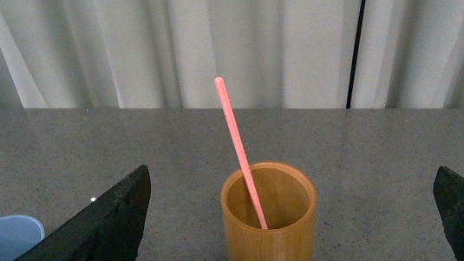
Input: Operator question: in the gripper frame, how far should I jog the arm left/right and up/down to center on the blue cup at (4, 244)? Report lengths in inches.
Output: It's 9.3 inches to the left and 7.9 inches down.
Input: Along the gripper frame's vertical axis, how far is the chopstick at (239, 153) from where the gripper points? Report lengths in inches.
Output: You'd move 5.2 inches down.
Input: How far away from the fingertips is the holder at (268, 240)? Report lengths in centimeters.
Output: 18.6 centimeters away.
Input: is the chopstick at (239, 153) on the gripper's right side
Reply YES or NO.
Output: NO
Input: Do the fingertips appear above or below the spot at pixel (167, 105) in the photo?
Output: In the photo, the fingertips are below the spot at pixel (167, 105).
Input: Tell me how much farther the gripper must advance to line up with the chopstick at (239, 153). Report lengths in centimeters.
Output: That'd be 17.1 centimeters.
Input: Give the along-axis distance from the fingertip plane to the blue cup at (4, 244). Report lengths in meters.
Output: Around 0.125 meters to go.
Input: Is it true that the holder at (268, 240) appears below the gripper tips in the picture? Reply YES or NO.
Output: YES.
